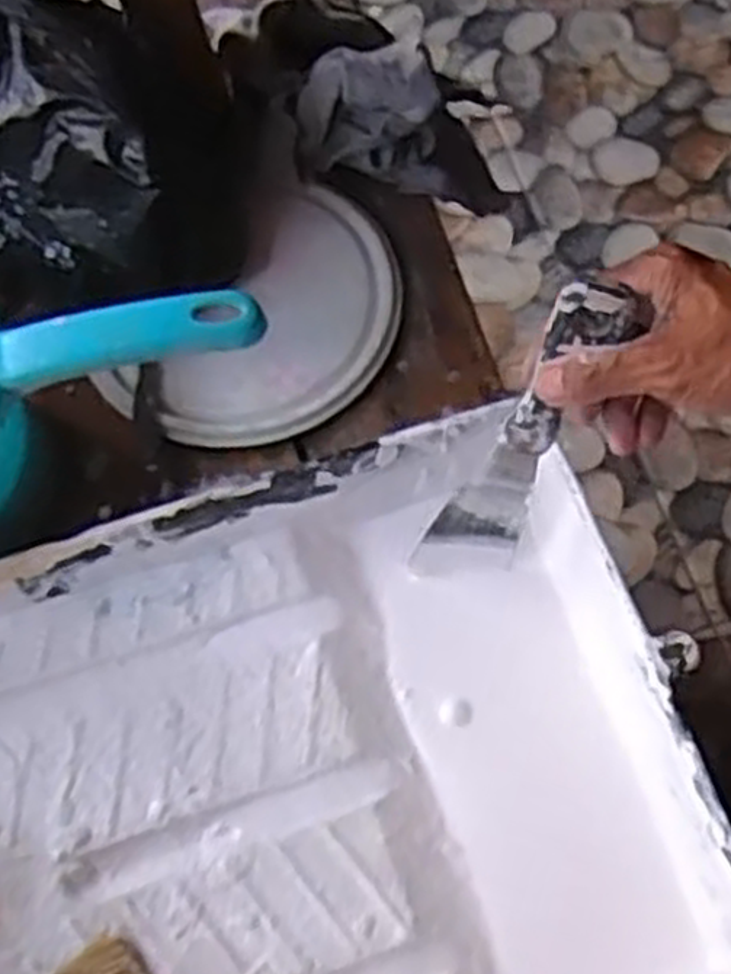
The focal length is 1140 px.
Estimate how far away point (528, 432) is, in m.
0.510
